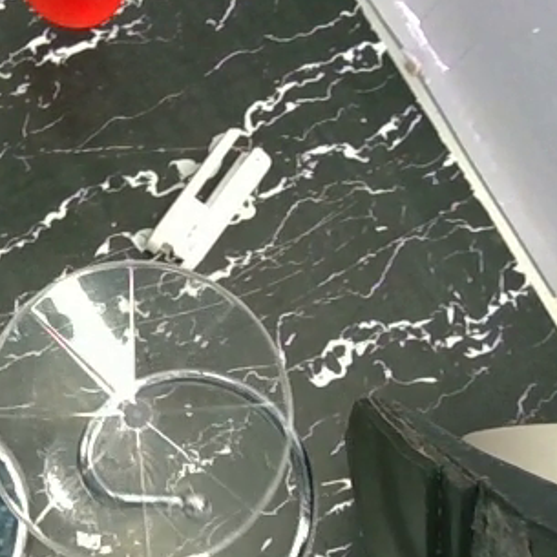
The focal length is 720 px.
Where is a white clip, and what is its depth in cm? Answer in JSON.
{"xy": [192, 223], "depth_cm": 47.5}
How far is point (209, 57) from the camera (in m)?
0.53
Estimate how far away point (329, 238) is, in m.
0.53
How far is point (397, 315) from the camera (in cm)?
52.8
